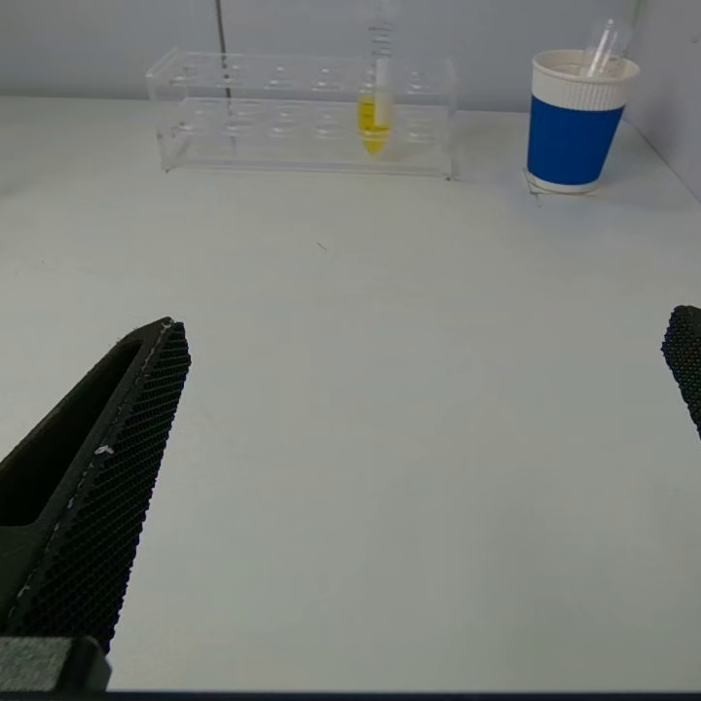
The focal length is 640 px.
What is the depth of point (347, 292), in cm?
38.5
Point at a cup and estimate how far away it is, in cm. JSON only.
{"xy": [578, 100], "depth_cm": 45.0}
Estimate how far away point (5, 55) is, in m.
0.635
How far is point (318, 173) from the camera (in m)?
0.514
